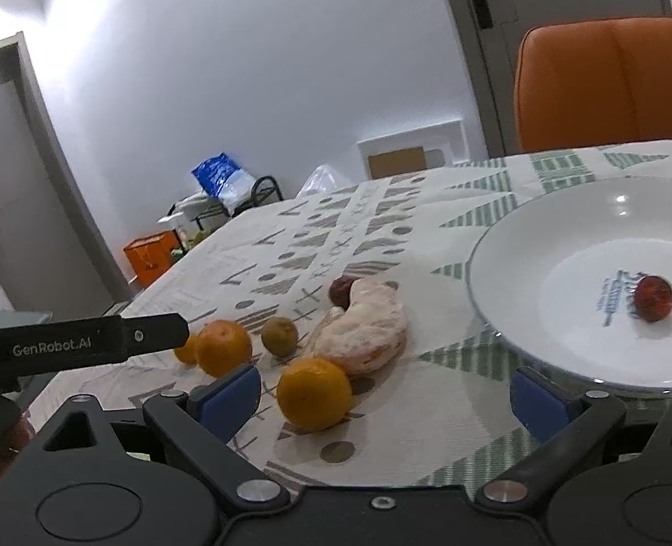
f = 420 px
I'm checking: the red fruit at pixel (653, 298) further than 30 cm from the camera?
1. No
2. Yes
1.

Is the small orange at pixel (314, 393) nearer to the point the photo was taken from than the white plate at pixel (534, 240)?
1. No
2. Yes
2.

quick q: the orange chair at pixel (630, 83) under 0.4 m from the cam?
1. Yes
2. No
2.

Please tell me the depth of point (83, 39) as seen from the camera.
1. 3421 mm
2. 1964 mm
2.

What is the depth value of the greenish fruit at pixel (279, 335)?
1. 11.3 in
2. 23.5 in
1.

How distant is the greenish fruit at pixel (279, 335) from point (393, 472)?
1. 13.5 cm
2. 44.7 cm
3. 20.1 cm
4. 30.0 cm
1.

